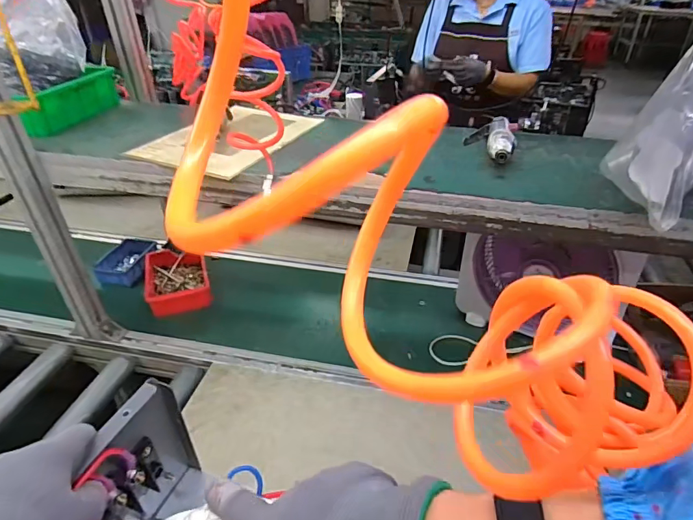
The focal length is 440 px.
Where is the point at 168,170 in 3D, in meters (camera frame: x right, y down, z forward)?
(-0.277, -0.140, 0.708)

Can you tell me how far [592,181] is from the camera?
658 millimetres

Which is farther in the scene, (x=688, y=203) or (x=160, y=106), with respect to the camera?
(x=160, y=106)

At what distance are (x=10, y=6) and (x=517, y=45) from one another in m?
1.309

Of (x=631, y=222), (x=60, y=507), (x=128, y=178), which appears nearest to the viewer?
(x=60, y=507)

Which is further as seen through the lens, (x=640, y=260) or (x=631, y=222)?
(x=640, y=260)

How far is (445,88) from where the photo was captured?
1497 millimetres

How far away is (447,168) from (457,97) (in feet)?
3.215

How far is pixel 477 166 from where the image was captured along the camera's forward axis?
68.3 centimetres

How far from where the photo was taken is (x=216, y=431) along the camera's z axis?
0.779 m

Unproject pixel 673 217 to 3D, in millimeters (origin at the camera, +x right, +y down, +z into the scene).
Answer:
(342, -45, 441)

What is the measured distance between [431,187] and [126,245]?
0.859 meters

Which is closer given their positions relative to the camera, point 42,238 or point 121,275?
point 42,238

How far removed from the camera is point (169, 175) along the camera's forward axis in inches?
28.09

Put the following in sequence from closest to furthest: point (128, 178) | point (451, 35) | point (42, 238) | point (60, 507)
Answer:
point (60, 507)
point (128, 178)
point (42, 238)
point (451, 35)

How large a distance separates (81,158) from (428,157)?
559mm

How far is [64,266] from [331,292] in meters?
0.618

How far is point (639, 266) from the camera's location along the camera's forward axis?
2.449 ft

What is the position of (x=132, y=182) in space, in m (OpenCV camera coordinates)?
(-0.347, -0.126, 0.741)

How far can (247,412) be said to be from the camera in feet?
2.646

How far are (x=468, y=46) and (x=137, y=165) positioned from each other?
3.909 ft

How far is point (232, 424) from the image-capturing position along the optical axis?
79.2 cm

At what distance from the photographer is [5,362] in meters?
0.990
